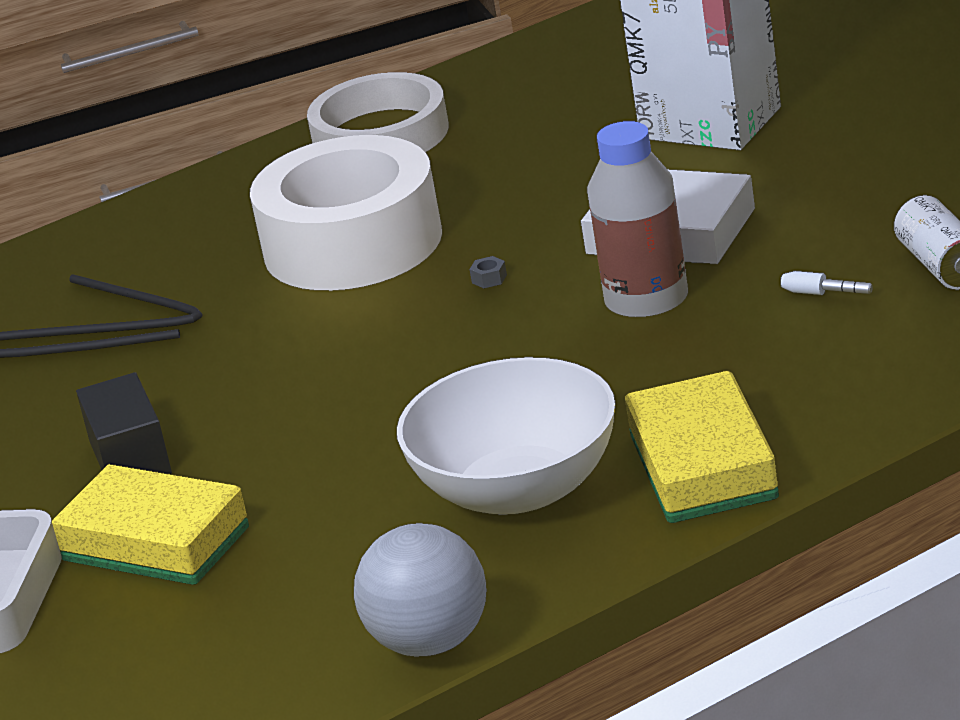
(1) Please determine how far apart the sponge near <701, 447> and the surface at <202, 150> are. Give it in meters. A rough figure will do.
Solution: 1.9
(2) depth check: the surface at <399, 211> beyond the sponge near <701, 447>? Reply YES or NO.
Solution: YES.
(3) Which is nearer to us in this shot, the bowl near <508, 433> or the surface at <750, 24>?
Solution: bowl near <508, 433>
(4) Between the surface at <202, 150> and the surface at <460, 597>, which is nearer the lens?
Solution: surface at <460, 597>
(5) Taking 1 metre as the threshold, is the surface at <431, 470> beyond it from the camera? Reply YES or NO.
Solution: YES.
